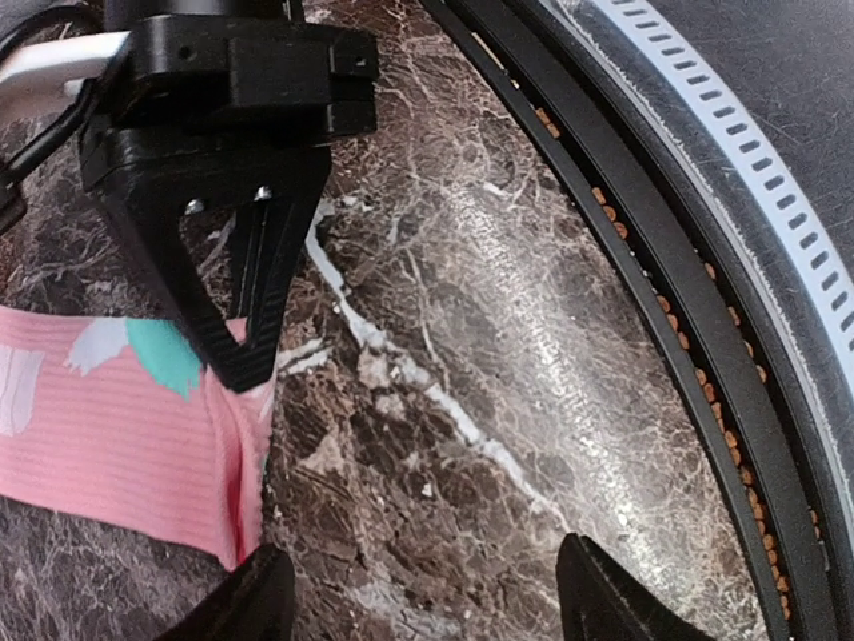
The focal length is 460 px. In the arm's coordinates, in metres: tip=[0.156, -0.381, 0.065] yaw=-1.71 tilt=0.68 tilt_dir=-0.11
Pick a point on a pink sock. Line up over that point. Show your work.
Pink sock: pixel (123, 433)
Where the gripper would land: (429, 524)
Error right in the picture ≈ -0.116 m
Error up in the picture ≈ 0.027 m
Picture right, in the arm's axes = (cos(yaw), sin(yaw)) = (cos(-1.71), sin(-1.71)) = (-0.139, -0.990)
Picture up, in the arm's axes = (-sin(yaw), cos(yaw)) = (0.990, -0.139)
Move = error right * picture right + error up * picture up = -0.116 * (-0.139, -0.990) + 0.027 * (0.990, -0.139) = (0.043, 0.111) m
New position = tip + move = (0.156, -0.381) + (0.043, 0.111) = (0.199, -0.270) m
Distance to move = sqrt(0.043^2 + 0.111^2) = 0.119 m
Lined up already (within 0.02 m)? 0.119 >= 0.02, so no
